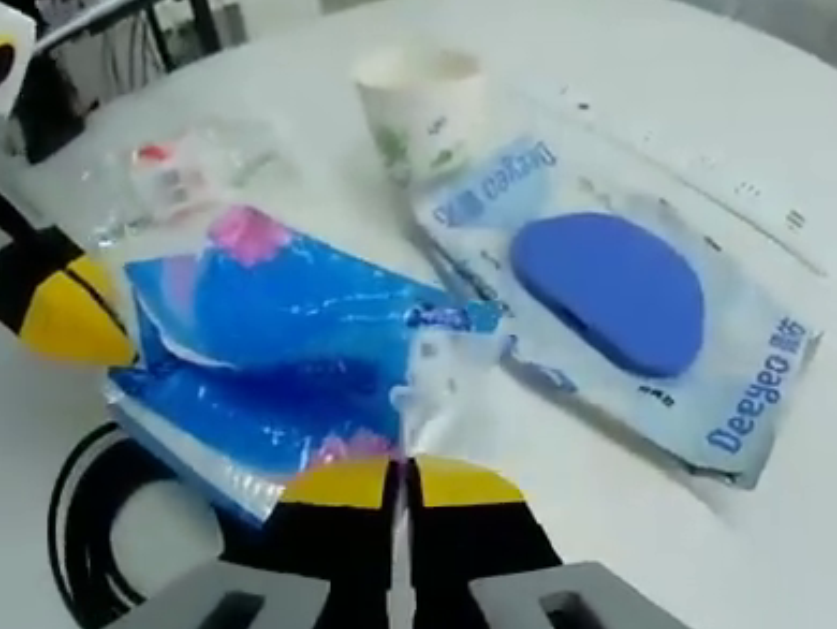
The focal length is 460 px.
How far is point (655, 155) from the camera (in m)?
0.29
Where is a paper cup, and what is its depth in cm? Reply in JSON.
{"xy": [423, 95], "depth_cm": 22.2}
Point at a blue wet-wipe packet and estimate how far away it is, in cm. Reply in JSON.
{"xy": [275, 335], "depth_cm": 15.7}
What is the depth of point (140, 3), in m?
0.53
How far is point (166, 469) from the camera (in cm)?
16.8
